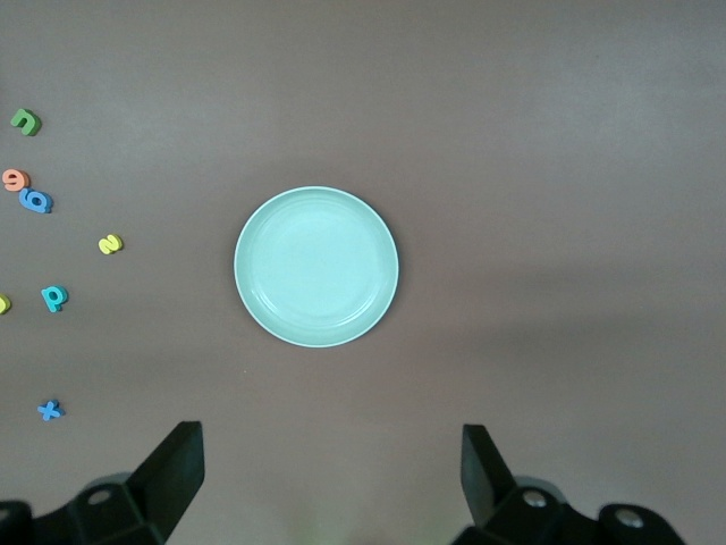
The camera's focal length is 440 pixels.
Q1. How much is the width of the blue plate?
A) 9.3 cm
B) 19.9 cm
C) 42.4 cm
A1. B

